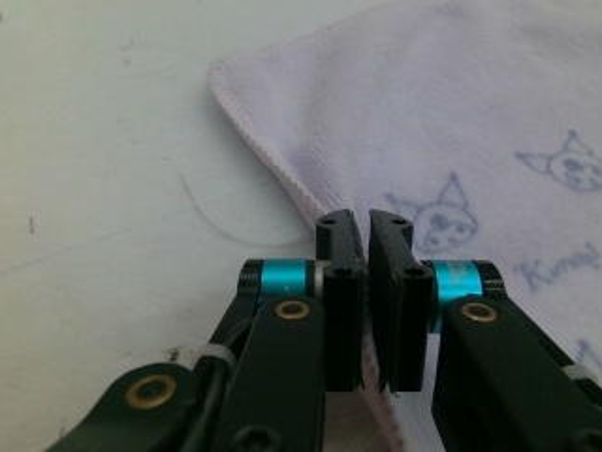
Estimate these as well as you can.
Guess how far the surface at column 153, row 311 is from the lens. (Unit: inches) Answer in a sentence. -> The z-distance from the camera to the surface at column 153, row 311 is 4.2 in.
the depth at the surface at column 61, row 177 in inches? Answer in a sentence. -> The surface at column 61, row 177 appears at a camera distance of 5.0 in.
What's farther from the viewpoint: the surface at column 286, row 112 or the surface at column 587, row 262? Answer in a sentence. -> Comparing how far the surface at column 286, row 112 and the surface at column 587, row 262 are from the camera, the farther is the surface at column 286, row 112.
